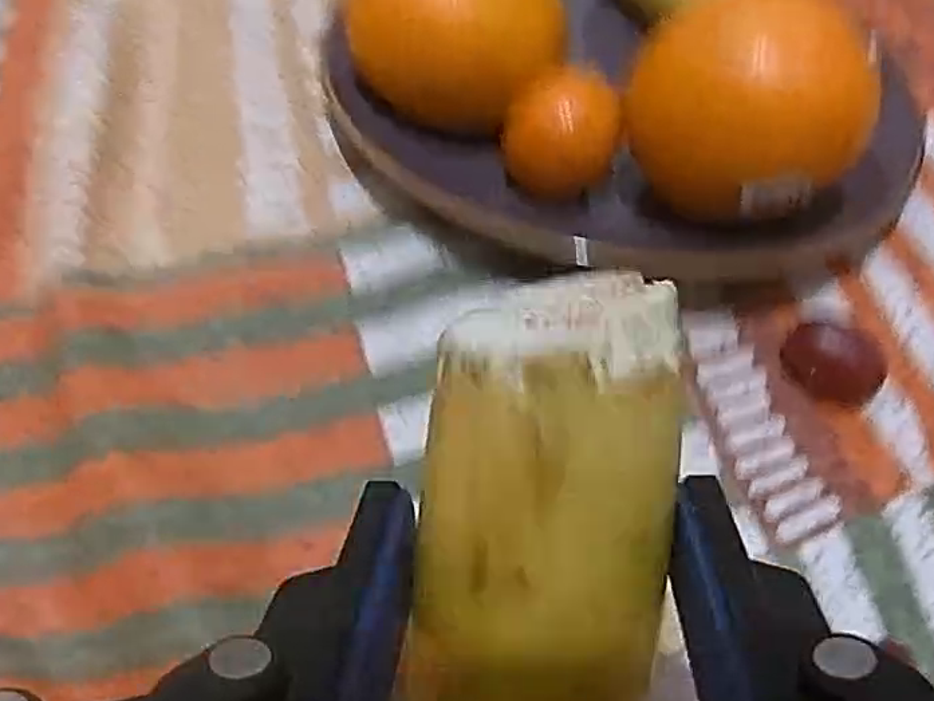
will need to grip the small orange at (555, 140), how wide is it
(Unit: inches) 1.1 in, roughly.
How far is the dark plate from me, looking through this camera? (Unit: inches) The camera is 8.0 in from the dark plate.
At what distance from the camera does the small orange at (555, 140) appear? (Unit: inches) About 8.0 in.
